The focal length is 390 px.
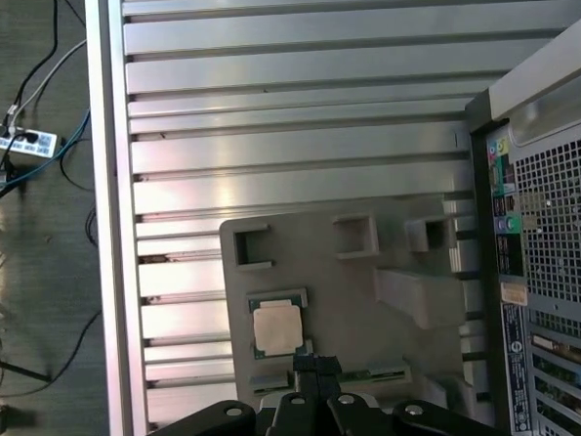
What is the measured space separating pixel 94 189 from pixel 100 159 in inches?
36.05

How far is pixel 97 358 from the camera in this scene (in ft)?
3.814

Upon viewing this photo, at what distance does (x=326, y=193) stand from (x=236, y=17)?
19.7 cm

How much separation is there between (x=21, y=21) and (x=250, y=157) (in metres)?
1.287

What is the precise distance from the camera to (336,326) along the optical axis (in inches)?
14.37

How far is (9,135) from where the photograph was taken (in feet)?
3.806

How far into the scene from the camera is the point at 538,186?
29.8 cm

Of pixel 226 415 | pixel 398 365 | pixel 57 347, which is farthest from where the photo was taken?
pixel 57 347

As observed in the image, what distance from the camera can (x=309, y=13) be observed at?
1.275 ft

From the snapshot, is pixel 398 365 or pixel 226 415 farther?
pixel 398 365

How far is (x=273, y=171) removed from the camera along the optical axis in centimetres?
37.9

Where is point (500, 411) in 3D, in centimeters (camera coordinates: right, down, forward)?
(19.9, 18.3, 35.8)

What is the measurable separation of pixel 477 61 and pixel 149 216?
1.186ft

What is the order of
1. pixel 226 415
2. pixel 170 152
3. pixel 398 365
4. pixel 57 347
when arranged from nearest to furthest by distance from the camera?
pixel 226 415 → pixel 398 365 → pixel 170 152 → pixel 57 347

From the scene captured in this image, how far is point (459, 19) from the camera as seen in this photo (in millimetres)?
390

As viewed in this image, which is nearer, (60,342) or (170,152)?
(170,152)

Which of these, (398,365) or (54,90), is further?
(54,90)

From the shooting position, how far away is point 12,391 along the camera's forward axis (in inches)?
45.62

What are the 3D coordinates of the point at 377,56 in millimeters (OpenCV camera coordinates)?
(87, -162, 387)

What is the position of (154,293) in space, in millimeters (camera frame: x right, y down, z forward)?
(-131, 73, 370)

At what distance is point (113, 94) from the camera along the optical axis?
0.379m

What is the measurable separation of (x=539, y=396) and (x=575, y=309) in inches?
4.89

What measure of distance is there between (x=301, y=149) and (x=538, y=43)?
26.5 centimetres
